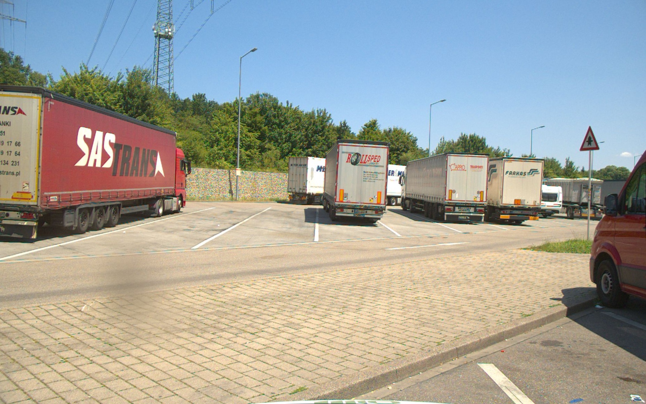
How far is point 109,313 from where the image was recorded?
6279 mm

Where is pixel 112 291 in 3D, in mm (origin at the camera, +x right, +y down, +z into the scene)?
(-3270, 1340, 8219)

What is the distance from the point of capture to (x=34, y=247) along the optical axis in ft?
46.6

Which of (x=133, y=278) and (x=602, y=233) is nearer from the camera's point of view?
(x=602, y=233)

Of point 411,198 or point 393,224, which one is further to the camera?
point 411,198

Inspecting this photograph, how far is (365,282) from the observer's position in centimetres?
889

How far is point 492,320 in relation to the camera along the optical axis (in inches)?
256

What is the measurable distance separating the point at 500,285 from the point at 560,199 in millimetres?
39405

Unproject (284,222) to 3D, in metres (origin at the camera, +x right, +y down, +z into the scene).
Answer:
(-2.17, 1.10, 26.71)

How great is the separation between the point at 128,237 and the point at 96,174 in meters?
2.53

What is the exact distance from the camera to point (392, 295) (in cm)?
783

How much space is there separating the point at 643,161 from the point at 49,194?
14.3 meters

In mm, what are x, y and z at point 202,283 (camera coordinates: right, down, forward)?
(-2096, 1349, 9068)

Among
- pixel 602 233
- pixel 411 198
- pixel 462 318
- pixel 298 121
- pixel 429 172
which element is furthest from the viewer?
pixel 298 121

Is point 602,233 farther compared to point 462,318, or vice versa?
point 602,233

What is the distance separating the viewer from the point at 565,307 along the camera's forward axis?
24.3 ft

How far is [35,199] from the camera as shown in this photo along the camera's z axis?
563 inches

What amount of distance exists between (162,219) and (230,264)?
45.7 ft

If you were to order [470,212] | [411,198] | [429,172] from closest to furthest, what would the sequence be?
[470,212], [429,172], [411,198]

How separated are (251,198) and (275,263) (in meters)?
37.9

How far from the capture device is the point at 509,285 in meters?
8.99

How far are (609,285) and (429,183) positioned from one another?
28697 millimetres

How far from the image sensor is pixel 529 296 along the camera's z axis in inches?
324
